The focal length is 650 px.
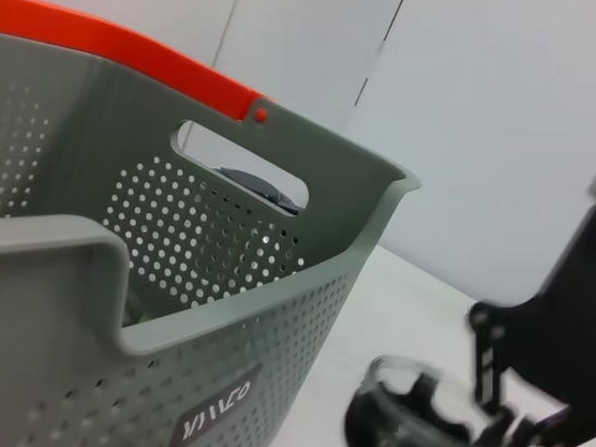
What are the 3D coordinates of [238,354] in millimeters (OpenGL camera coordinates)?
(-22, -49, -243)

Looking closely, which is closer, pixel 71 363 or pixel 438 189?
pixel 71 363

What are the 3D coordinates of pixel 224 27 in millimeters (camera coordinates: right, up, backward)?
(-69, 184, -616)

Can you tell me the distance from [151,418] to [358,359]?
0.387 meters

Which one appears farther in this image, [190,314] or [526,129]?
[526,129]

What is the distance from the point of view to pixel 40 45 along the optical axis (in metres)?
0.413

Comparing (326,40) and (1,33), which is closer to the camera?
(1,33)

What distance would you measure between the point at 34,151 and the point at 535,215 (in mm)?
667

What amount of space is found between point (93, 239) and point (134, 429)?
0.318ft

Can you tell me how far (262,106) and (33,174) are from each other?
0.166 meters

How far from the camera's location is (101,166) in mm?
473

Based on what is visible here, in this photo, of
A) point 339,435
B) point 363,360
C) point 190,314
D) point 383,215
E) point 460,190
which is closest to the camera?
point 190,314

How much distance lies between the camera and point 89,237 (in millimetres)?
130

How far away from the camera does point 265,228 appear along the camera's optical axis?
0.438m

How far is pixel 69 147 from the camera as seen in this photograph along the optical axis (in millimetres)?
464

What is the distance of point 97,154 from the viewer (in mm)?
471

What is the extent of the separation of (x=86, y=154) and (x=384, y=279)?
0.453m

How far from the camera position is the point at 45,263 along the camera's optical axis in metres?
0.127

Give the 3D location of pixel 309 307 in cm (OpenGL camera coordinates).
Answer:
(0.5, -3.9, -30.3)

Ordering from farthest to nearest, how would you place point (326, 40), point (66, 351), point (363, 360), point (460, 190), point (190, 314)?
point (460, 190) → point (326, 40) → point (363, 360) → point (190, 314) → point (66, 351)

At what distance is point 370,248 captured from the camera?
1.065 ft

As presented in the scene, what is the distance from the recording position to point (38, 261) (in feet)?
0.409

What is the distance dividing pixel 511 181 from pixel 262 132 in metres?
0.557
